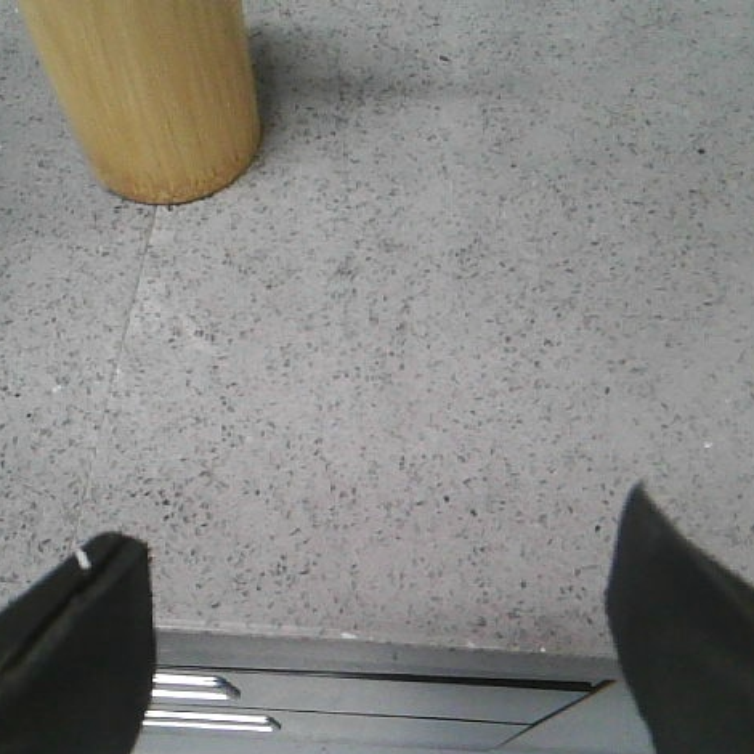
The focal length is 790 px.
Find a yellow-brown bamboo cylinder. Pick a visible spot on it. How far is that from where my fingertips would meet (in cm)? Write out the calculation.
Where the fingertips would meet: pixel (380, 583), depth ≈ 11.7 cm
Yellow-brown bamboo cylinder: pixel (149, 76), depth ≈ 28.5 cm
Ahead = object depth − fingertip depth = 28.5 − 11.7 = 16.8 cm
Right of the fingertips ≈ -7.8 cm
Down from the fingertips ≈ -13.6 cm
Total distance = √(ahead² + right² + down²) = √(16.8² + (-7.8)² + (-13.6)²) = 23.0 cm
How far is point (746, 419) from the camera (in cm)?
28.6
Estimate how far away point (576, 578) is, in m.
0.260
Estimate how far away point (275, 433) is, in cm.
28.9
